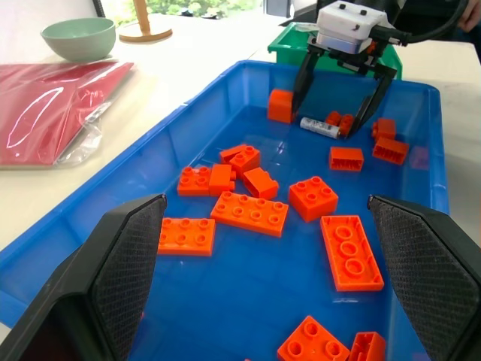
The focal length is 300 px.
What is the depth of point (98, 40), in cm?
53.3
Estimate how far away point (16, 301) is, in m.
0.148
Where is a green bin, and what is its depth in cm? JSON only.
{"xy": [296, 50], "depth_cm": 35.1}
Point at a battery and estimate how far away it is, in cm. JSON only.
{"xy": [318, 127], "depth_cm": 33.4}
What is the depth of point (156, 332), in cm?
18.6
